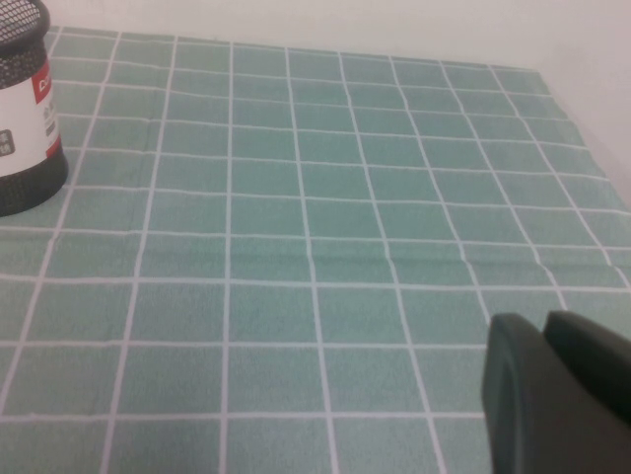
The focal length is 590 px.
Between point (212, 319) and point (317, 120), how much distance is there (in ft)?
0.845

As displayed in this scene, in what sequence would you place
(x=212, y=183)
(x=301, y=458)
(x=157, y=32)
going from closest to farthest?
(x=301, y=458) < (x=212, y=183) < (x=157, y=32)

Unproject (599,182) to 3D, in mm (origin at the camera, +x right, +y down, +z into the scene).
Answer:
(268, -56, 548)

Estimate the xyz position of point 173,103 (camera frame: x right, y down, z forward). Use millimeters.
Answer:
(-119, -125, 530)

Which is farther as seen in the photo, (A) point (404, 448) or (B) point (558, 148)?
(B) point (558, 148)

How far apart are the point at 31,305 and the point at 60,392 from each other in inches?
2.51

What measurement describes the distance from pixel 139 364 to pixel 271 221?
0.149 m

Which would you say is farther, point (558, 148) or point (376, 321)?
point (558, 148)

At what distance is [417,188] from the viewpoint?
19.31 inches

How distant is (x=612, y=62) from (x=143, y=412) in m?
0.635

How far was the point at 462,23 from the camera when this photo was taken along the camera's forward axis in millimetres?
649

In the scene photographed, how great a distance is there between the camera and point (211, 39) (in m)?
0.634

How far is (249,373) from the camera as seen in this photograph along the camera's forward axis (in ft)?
1.084

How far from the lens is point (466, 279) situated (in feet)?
1.363

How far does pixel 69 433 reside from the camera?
29.1 centimetres

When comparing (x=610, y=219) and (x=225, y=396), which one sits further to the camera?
(x=610, y=219)

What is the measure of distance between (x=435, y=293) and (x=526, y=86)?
15.29 inches

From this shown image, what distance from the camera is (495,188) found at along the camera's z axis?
51.0cm

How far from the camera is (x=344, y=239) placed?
1.399 feet

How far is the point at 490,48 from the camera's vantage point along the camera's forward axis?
26.48 inches

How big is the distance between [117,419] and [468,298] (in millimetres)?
234

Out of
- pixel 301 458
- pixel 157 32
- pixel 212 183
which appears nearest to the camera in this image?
pixel 301 458

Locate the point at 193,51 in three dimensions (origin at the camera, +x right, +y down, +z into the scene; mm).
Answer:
(-116, -195, 608)
